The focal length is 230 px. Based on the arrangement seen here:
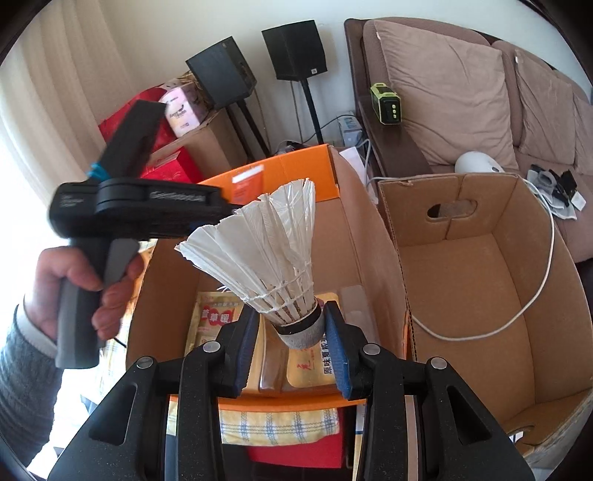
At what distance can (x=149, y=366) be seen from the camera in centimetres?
6.2

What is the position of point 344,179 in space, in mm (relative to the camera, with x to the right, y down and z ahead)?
(70, -87, 284)

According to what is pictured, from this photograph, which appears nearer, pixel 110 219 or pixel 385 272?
pixel 110 219

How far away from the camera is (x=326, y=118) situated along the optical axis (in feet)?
2.978

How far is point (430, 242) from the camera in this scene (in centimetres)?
33.7

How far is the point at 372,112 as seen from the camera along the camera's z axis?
1.924 feet

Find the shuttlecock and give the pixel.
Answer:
(266, 251)

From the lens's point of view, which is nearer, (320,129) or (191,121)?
(191,121)

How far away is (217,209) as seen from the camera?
0.136 metres

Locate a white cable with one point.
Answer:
(522, 309)

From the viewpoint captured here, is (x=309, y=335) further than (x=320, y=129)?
No

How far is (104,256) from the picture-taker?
0.392 feet

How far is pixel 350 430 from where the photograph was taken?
21.3 cm

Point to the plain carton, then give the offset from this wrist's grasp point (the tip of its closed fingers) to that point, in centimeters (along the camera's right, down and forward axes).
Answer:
(481,296), offset (29.6, 4.3, 12.7)

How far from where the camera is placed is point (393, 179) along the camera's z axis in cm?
25.9

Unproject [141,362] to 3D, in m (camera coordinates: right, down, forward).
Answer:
(-0.056, 0.043, 0.063)

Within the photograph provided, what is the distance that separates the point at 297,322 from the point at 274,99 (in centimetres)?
97.0

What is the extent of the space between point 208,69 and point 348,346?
2.547 feet

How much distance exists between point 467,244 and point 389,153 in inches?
9.81

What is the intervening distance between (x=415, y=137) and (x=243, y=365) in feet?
2.400
